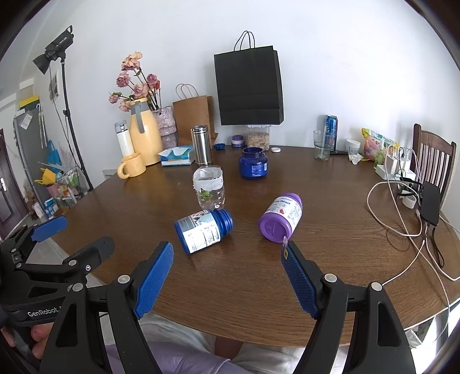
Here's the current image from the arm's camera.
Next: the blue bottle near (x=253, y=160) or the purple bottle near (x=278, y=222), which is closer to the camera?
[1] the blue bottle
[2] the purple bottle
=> 2
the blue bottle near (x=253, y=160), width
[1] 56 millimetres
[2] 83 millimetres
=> 2
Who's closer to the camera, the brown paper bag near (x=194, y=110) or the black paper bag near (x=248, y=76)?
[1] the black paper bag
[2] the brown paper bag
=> 1
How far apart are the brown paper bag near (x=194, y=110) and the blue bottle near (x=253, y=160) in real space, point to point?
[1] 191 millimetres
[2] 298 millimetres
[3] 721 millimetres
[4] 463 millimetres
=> 4
